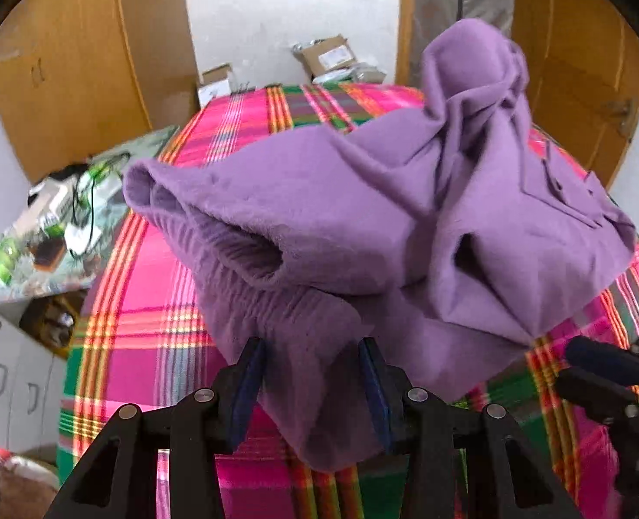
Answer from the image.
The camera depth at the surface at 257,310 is 11.7 cm.
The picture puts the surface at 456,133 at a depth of 14.8 cm.
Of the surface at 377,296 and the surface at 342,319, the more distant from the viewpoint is the surface at 377,296.
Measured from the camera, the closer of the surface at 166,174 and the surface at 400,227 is the surface at 166,174.
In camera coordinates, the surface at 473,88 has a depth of 12.9 cm.
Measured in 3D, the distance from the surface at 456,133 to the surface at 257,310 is 16.4 cm.
